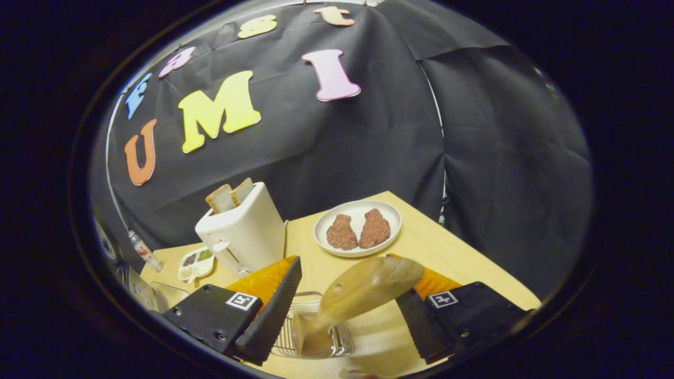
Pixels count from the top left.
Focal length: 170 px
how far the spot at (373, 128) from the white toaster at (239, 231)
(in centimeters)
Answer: Around 56.1 cm, point to point.
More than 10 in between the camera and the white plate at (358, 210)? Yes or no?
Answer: yes
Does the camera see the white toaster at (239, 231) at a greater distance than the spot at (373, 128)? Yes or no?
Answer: no
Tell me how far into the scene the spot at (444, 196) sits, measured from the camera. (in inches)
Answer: Looks like 28.7 in.
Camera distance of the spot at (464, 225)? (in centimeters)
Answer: Looks like 63.5 cm.
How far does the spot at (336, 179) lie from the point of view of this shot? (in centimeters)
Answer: The camera is 60.6 cm from the spot at (336, 179).
